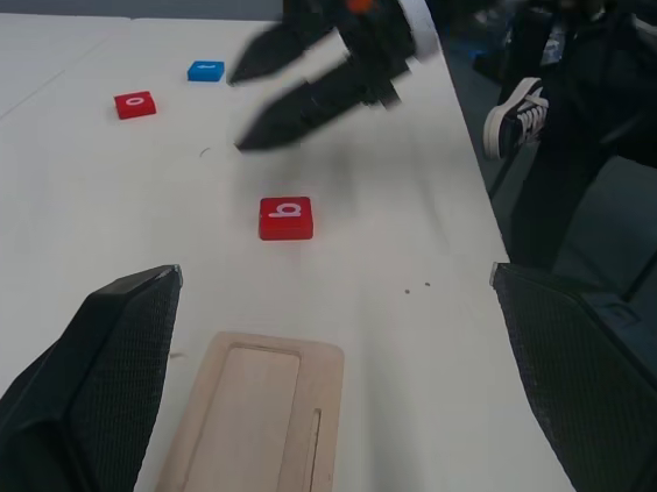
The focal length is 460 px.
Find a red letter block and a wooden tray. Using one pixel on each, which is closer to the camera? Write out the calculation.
Red letter block: pixel (285, 219), depth ≈ 26.6 cm
Wooden tray: pixel (255, 440), depth ≈ 17.1 cm
Depths: 17.1 < 26.6
Answer: wooden tray
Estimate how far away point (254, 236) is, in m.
0.268
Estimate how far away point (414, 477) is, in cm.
16.5
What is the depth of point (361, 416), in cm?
18.2
